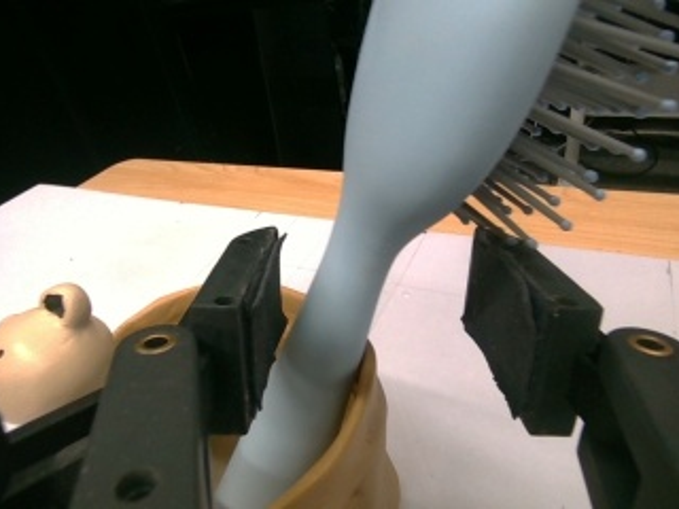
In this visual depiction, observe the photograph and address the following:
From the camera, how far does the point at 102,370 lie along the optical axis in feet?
0.326

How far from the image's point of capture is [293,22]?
1180mm

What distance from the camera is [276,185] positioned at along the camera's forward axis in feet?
1.309

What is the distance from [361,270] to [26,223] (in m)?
0.389

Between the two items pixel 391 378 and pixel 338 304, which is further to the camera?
pixel 391 378

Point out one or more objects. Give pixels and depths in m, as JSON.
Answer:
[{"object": "cup", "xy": [357, 446], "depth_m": 0.094}, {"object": "brush handle", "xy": [346, 264], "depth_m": 0.088}]

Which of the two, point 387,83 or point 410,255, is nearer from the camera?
point 387,83

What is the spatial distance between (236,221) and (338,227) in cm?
24.8

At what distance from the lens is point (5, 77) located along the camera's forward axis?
3.252 feet

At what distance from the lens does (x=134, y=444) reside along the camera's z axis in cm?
5.0

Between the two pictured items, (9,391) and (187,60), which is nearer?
(9,391)

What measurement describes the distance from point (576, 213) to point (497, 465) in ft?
0.640

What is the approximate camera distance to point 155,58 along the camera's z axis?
1207 mm

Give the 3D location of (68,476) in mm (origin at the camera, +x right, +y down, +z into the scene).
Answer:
(-36, 30, 61)

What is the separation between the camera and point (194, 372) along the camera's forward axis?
6.2cm

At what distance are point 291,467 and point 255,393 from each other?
34mm

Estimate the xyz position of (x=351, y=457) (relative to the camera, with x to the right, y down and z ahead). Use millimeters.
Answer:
(2, 41, 92)

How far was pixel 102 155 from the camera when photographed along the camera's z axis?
4.024 feet
